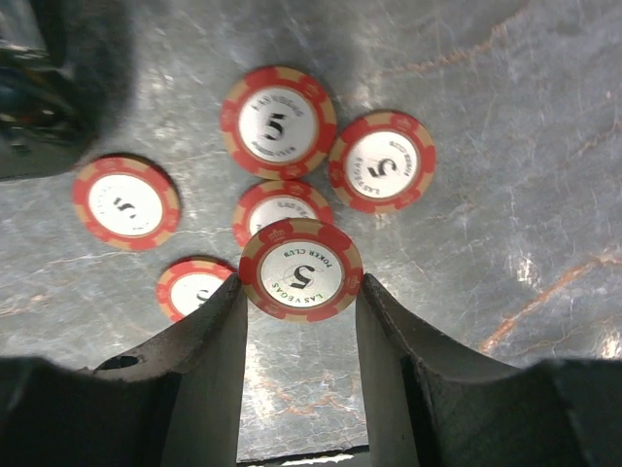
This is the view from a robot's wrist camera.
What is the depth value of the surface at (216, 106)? Roughly 14.4 centimeters.
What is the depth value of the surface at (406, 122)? Roughly 14.8 centimeters.
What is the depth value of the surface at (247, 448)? Roughly 24.6 centimeters.
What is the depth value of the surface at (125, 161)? Roughly 15.0 centimeters.
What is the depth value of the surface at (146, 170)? Roughly 15.2 centimeters.
